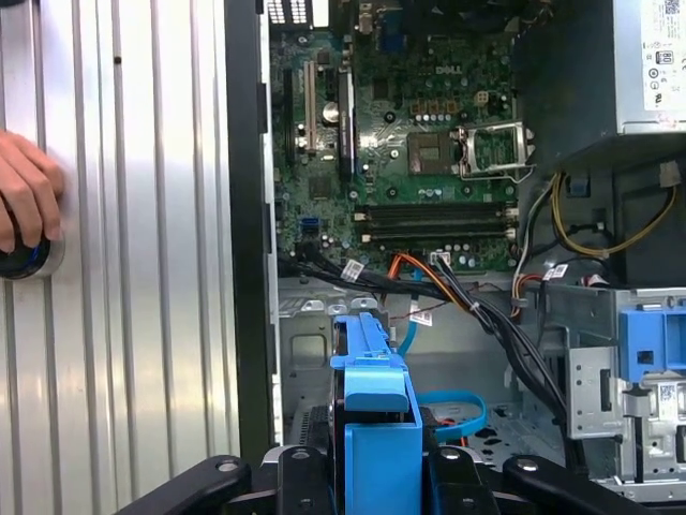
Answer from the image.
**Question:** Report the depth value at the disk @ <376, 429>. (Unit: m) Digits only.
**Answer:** 0.117

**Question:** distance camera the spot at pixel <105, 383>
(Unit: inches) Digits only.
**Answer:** 17.0

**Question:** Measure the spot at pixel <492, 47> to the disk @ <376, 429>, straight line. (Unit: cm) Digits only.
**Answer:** 42.9

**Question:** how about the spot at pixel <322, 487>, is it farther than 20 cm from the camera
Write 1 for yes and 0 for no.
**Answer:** 0

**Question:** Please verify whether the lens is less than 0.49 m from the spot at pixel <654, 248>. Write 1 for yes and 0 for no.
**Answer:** 1

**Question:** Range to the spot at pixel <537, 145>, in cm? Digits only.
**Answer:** 39.4

